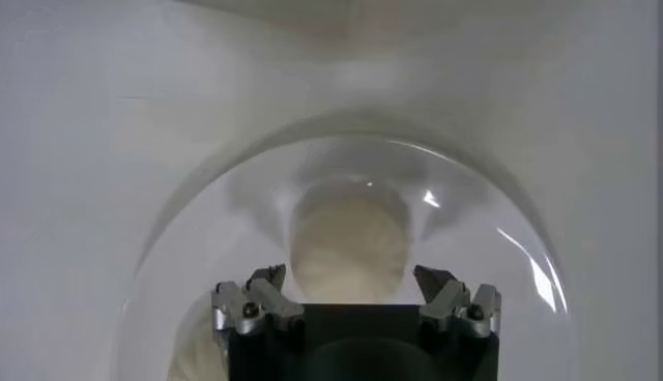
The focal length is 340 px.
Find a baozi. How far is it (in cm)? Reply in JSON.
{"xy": [351, 246], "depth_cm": 24.3}
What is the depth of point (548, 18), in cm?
27.0
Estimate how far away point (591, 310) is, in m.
0.26
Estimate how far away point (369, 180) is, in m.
0.24
